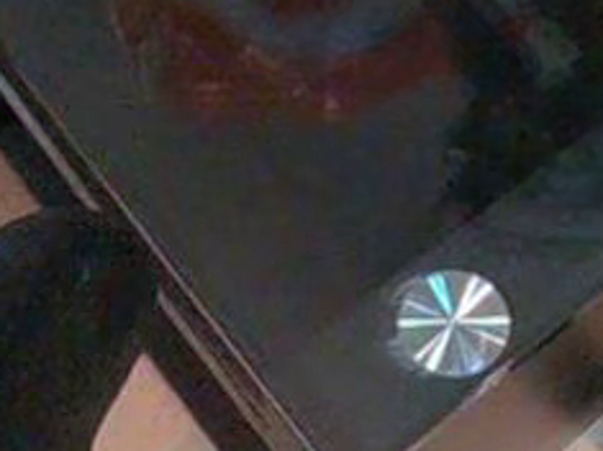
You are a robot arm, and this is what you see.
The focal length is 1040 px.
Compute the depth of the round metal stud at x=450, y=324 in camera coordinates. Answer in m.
Maybe 0.271 m.
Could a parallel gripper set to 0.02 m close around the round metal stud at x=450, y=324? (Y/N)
N
